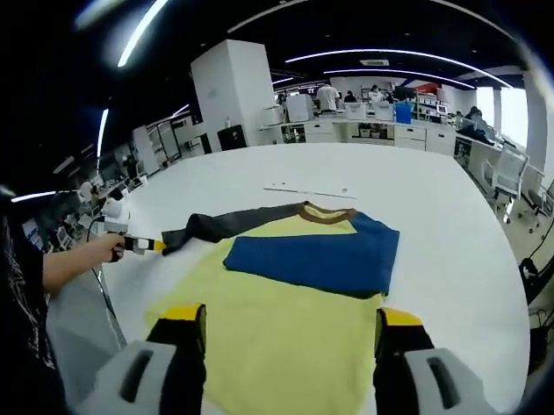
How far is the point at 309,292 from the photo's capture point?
246mm

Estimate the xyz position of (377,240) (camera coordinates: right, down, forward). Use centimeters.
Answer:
(18.1, 5.8, 29.6)

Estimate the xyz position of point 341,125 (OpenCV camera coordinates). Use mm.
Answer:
(925, -1212, 2402)

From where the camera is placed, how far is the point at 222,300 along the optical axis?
26.3cm

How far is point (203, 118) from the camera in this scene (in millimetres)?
2975

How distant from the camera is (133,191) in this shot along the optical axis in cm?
131.0

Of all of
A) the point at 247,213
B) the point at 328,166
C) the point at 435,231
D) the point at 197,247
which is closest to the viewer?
the point at 435,231

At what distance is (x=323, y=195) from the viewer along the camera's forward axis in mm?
489

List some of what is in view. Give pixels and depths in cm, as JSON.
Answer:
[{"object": "thin strip", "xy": [304, 189], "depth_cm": 53.5}, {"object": "yellow shirt", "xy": [277, 336], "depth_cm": 19.6}, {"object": "white table", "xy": [435, 186], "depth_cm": 41.5}, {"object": "brown collar", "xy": [324, 211], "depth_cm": 41.2}]

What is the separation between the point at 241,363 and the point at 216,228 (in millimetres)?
296

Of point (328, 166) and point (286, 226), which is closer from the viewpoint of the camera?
point (286, 226)

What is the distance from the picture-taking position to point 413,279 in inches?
8.34

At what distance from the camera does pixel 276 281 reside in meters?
0.279

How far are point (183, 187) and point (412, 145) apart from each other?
7.371 ft

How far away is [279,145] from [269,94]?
8.001 feet

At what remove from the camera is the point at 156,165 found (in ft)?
17.027

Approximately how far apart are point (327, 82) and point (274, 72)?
212.0 cm

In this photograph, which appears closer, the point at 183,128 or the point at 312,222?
the point at 312,222
